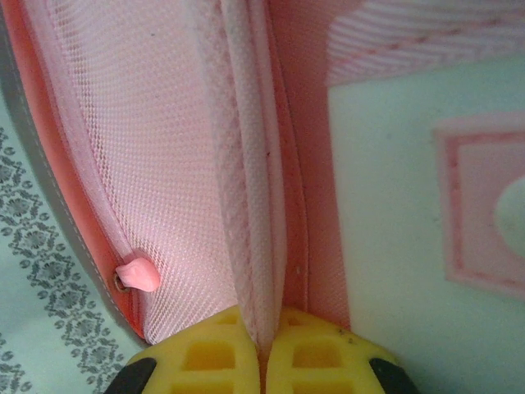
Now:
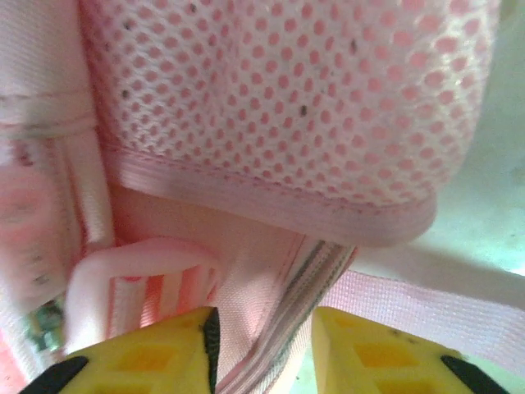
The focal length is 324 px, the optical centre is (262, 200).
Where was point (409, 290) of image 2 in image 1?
out of view
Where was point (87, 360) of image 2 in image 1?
on the gripper
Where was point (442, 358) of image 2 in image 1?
on the gripper
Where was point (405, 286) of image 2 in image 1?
out of view
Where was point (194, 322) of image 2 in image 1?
on the gripper
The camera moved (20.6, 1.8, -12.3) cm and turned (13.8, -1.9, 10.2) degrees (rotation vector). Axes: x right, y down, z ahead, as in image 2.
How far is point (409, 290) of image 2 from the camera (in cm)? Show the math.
Same point in image 1: out of view, so can't triangulate
Depth by eye: about 12.6 cm
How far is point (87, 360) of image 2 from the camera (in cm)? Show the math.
Same point in image 1: it moves with the camera, so can't triangulate
Depth by eye: about 7.4 cm
